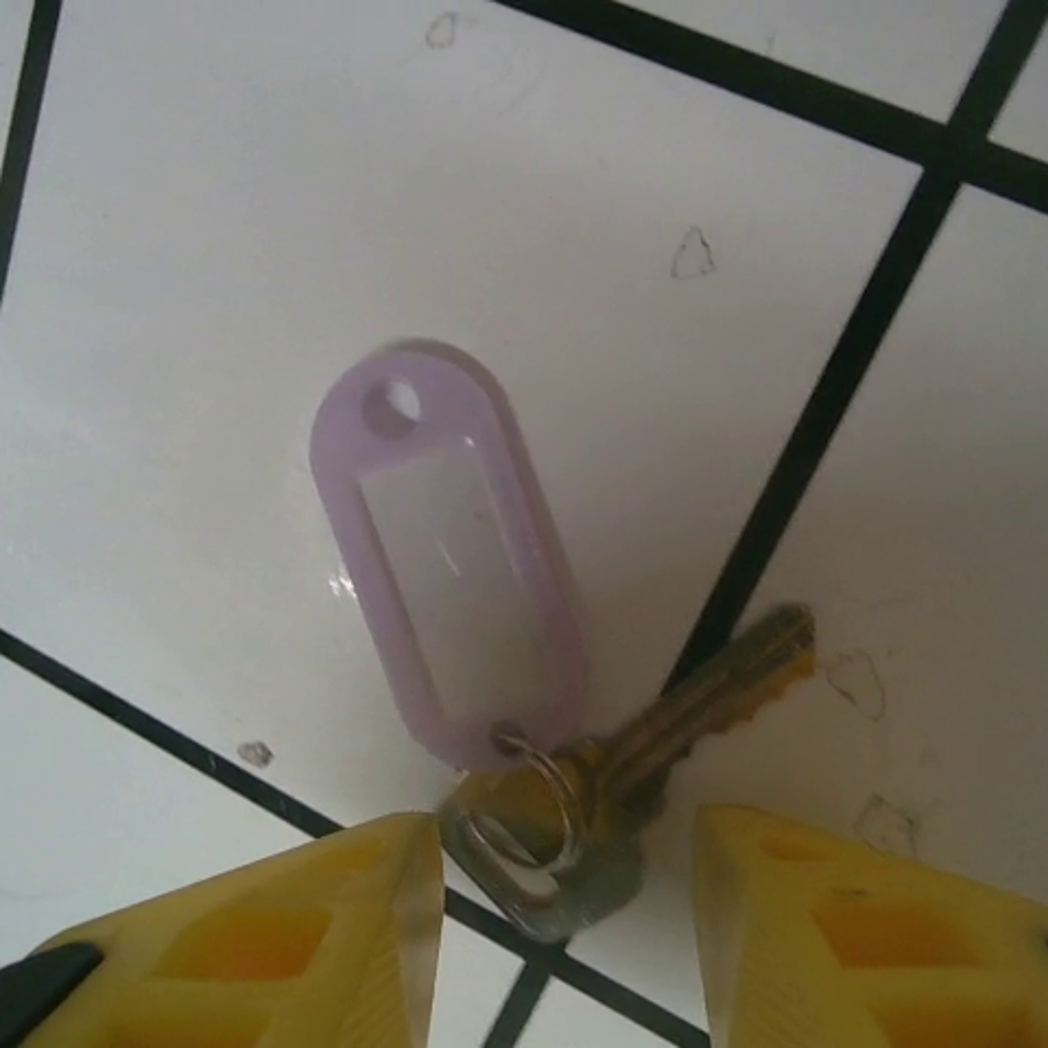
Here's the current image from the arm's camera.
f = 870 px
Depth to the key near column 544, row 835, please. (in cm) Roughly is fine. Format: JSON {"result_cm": 10}
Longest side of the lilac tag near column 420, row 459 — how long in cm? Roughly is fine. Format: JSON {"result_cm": 5}
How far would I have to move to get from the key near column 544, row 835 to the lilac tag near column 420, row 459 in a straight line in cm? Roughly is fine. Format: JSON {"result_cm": 5}
